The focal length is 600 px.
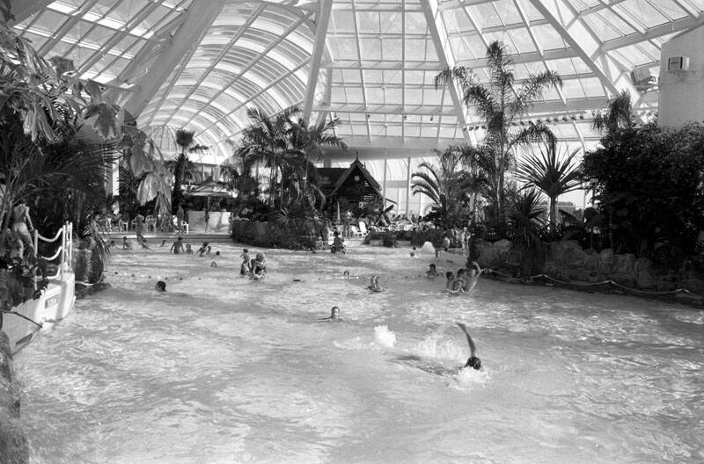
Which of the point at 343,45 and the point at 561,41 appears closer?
the point at 561,41

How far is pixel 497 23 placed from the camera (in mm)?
23984

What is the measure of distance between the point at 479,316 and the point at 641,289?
14.1 ft

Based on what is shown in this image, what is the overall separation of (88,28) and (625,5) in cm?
1700

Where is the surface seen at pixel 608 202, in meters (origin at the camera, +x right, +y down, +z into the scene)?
(4.99, -0.57, 11.71)

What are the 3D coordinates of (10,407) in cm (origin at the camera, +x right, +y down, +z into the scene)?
(-193, 99, 340)

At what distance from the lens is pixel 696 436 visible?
4547mm

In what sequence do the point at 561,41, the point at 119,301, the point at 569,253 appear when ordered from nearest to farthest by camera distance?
the point at 119,301
the point at 569,253
the point at 561,41

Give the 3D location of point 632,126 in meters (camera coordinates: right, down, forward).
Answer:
(5.78, -2.19, 12.42)

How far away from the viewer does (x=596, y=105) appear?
25.9 m

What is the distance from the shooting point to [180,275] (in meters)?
13.6

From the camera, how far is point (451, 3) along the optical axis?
2375 cm

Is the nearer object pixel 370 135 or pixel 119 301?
pixel 119 301

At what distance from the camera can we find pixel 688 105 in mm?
12422

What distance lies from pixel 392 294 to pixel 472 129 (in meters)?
20.7

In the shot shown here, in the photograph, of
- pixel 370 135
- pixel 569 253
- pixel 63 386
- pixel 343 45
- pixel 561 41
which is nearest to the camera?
pixel 63 386

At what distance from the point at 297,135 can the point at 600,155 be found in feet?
40.3

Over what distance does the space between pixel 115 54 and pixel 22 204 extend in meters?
17.1

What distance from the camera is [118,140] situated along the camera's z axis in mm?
6133

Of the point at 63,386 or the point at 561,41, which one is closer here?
the point at 63,386

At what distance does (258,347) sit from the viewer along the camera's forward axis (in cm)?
701

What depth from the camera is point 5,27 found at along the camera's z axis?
175 inches

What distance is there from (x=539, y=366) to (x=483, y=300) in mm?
4588
